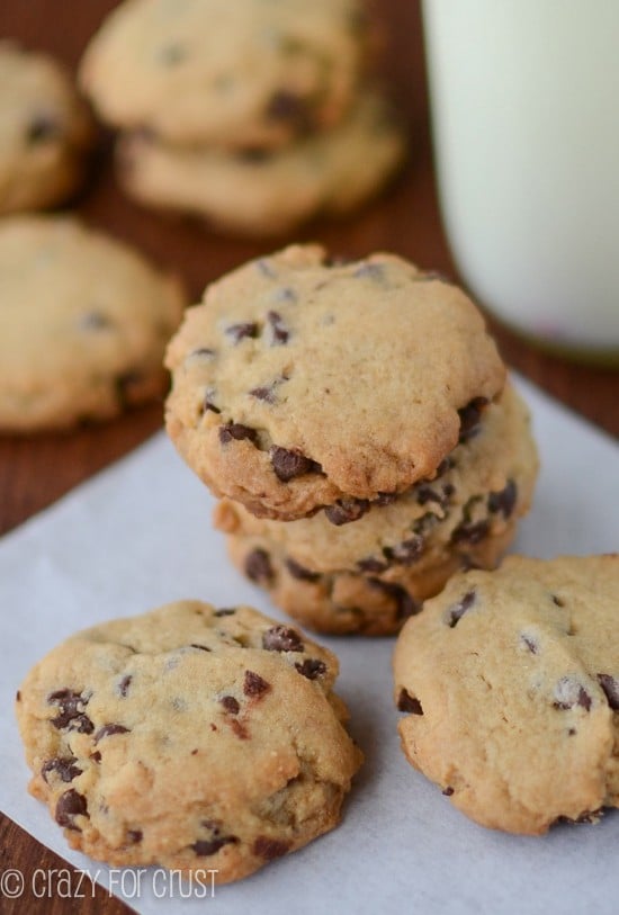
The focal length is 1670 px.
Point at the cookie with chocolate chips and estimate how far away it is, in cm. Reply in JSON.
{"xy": [188, 739], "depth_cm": 28.8}
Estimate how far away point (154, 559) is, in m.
0.353
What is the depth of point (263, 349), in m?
0.310
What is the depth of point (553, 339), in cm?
38.3
